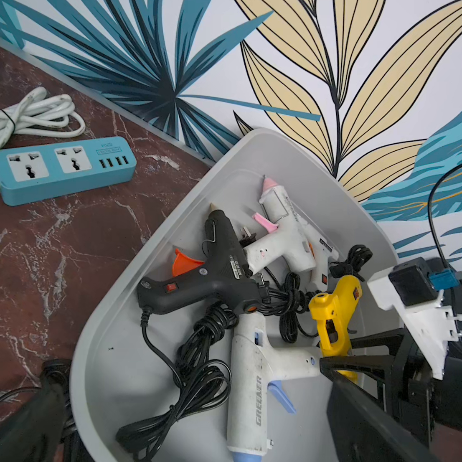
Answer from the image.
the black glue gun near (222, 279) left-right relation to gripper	Right
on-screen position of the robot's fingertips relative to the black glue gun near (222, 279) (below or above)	Below
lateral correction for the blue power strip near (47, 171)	Left: 16.8 cm
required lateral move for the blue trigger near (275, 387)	Right
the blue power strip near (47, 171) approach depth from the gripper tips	25.3 cm
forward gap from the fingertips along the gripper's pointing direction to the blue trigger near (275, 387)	16.3 cm
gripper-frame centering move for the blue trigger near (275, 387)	Right: 9.7 cm; down: 21.6 cm
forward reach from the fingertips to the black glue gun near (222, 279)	21.2 cm
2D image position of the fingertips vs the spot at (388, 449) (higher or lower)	Higher
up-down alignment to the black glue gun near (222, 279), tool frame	Down: 10.2 cm
